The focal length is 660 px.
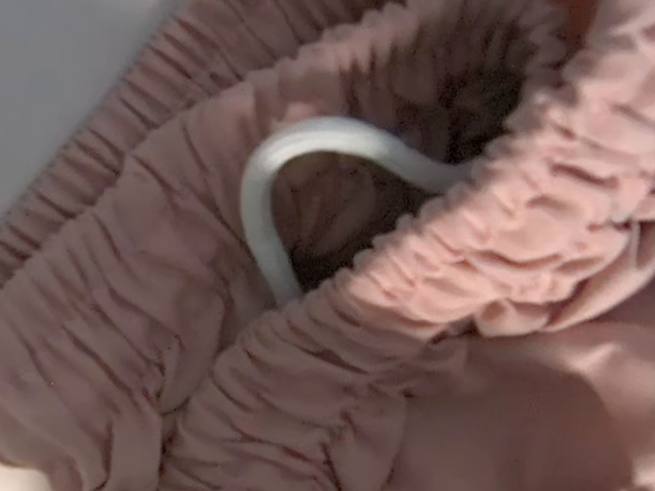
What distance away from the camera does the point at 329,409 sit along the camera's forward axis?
11.1cm

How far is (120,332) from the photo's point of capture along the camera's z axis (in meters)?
0.10

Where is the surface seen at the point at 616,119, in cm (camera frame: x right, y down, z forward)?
(3.7, -1.5, 10.0)

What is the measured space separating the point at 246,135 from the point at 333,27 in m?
0.03

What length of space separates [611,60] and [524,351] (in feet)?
0.14

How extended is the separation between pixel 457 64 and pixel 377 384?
0.165 ft

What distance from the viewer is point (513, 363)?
0.12m

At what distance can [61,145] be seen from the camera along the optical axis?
0.10 m

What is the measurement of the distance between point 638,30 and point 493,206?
0.03 m

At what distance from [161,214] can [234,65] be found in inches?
1.06

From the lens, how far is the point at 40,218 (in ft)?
0.34

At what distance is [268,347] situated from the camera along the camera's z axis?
0.11 metres

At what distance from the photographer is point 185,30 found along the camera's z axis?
0.11 m

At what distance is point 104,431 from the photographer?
106 mm

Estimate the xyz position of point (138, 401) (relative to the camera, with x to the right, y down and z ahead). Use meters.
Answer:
(-0.033, 0.025, 0.108)

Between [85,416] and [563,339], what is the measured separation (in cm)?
8.1

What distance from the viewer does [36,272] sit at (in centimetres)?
9.9

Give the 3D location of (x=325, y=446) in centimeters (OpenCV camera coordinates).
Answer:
(-0.1, 3.2, 11.2)
